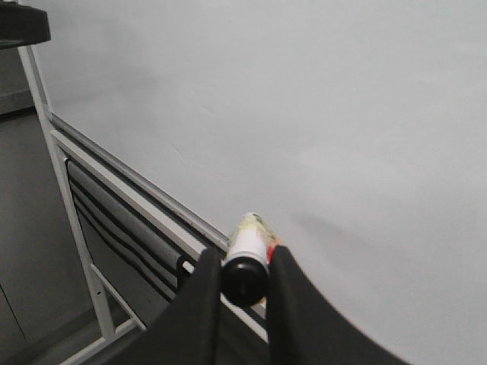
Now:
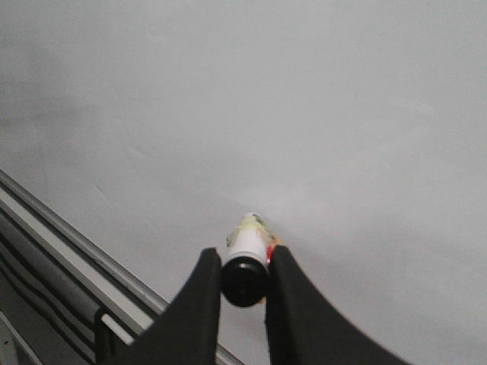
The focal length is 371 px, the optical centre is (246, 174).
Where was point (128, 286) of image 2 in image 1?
[206, 234]
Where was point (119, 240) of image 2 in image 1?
[196, 194]
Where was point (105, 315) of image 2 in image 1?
[185, 262]
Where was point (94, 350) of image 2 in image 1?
[176, 292]
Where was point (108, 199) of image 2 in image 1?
[185, 157]
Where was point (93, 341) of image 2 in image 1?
[175, 286]
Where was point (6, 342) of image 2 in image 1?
[99, 293]
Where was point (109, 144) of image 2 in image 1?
[184, 107]
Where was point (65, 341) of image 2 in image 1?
[151, 286]
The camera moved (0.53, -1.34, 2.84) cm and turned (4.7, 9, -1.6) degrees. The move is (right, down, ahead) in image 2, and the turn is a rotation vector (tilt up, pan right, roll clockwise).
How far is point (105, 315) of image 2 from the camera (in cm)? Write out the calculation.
Match in image 1: (185, 262)
Lens distortion: small
With the camera's turn undone = (185, 262) rotated by (-4.7, -9, 1.6) degrees = (118, 297)
Disparity in y = 297 - 315 = -18 px
Pixels from centre = 297 - 174 = 123 px
Depth = (focal length × move down - pixels from centre × move ahead) / disparity = (371 × (-1.34) - 123 × 2.84) / (-18) = (-497.14 - 349.32) / (-18) = -846.46 / (-18) = 47.0 cm
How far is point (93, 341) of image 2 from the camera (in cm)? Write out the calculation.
Match in image 1: (175, 286)
Lens distortion: small
With the camera's turn undone = (175, 286) rotated by (-4.7, -9, 1.6) degrees = (105, 323)
Disparity in y = 323 - 341 = -18 px
Pixels from centre = 323 - 174 = 149 px
Depth = (focal length × move down - pixels from centre × move ahead) / disparity = (371 × (-1.34) - 149 × 2.84) / (-18) = (-497.14 - 423.16) / (-18) = -920.3 / (-18) = 51.1 cm
